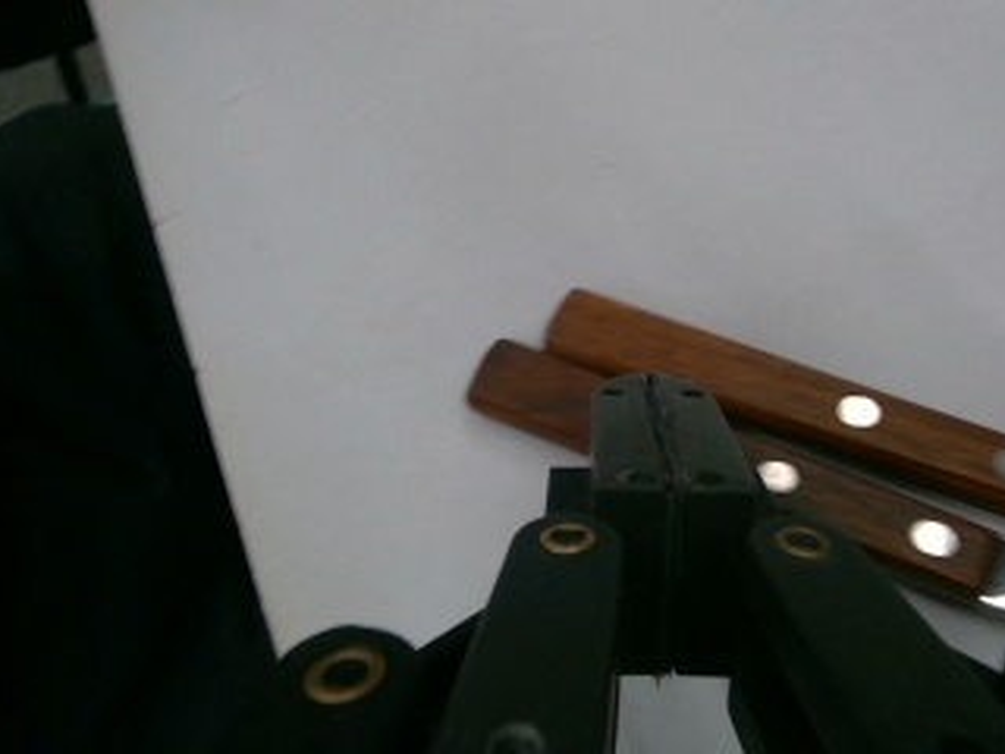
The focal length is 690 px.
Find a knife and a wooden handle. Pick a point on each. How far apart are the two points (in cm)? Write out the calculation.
Knife: at (937, 548), depth ≈ 11.1 cm
Wooden handle: at (997, 469), depth ≈ 11.6 cm
Gap across the image ≈ 1.8 cm
Depth gap = 11.6 - 11.1 = 0.5 cm
Distance = sqrt(gap across the image^2 + depth gap^2) = sqrt(1.8^2 + 0.5^2) = 1.9 cm
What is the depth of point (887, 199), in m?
0.154
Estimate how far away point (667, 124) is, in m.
0.173
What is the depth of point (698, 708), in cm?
10.3
